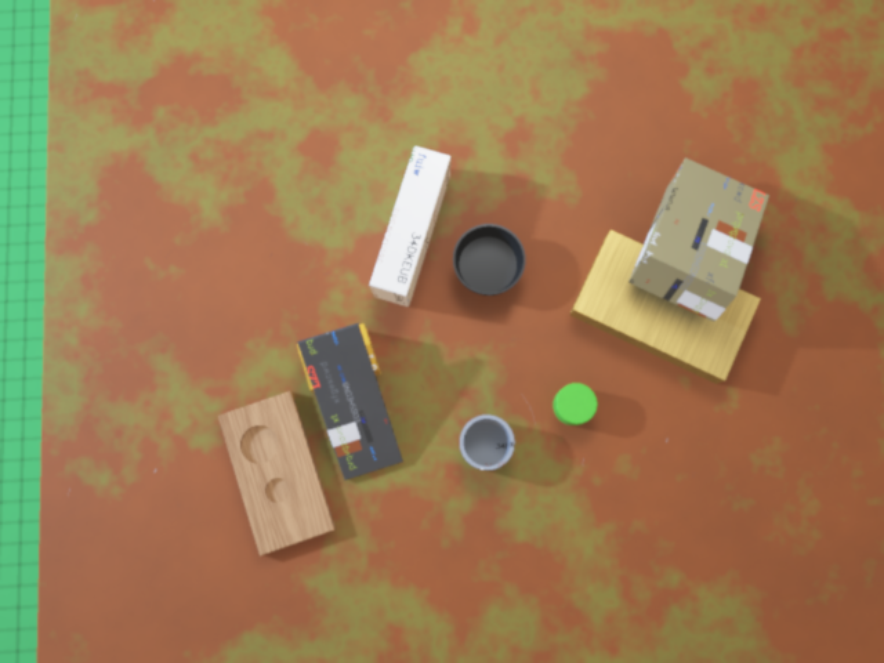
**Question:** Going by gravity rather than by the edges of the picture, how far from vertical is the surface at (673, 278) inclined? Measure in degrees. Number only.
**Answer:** 21

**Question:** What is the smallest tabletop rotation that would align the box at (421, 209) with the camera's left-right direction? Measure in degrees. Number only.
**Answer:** 73

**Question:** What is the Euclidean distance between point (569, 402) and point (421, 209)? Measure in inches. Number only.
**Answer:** 7.0

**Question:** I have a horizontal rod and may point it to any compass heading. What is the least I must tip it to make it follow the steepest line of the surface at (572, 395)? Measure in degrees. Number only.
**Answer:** 0

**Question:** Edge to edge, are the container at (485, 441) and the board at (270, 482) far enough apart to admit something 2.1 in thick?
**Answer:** Yes

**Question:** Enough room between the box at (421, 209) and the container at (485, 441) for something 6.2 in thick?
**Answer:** No

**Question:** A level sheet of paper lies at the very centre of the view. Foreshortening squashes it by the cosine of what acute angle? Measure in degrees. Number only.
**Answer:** 10

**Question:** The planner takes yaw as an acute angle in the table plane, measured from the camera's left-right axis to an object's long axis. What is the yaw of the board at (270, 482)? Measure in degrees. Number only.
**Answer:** 71

